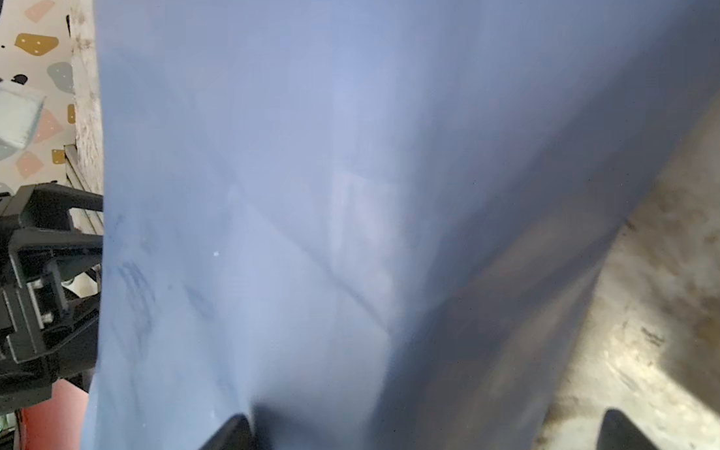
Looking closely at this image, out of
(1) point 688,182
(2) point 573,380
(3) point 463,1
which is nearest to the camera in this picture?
(3) point 463,1

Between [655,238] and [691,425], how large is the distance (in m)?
0.042

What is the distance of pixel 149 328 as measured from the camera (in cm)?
14.6

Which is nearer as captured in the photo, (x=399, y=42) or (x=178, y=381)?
(x=399, y=42)

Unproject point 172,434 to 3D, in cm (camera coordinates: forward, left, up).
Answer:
(14.3, 5.2, -5.6)

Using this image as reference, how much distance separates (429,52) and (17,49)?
28.30 inches

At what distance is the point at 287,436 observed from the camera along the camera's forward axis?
0.091 metres

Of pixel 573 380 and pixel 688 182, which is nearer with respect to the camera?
pixel 688 182

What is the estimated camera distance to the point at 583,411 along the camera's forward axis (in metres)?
0.119

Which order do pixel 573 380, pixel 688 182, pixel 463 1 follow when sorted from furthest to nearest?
pixel 573 380 > pixel 688 182 > pixel 463 1

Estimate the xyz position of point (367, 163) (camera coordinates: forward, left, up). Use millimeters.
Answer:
(55, -1, 7)

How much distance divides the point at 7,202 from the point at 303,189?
33.1cm

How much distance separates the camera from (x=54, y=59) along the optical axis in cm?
62.1

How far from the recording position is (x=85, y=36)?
0.500 meters

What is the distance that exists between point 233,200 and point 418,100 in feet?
0.158

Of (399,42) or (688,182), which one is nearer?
(399,42)

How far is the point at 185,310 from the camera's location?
12.4 centimetres

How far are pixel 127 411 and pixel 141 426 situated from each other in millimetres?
12

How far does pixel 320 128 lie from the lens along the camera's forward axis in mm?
59

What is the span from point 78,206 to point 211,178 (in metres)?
0.309

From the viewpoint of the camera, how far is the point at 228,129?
8.1cm

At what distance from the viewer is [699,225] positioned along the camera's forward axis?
0.087 metres

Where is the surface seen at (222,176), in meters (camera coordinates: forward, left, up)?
(0.087, 0.025, 0.009)
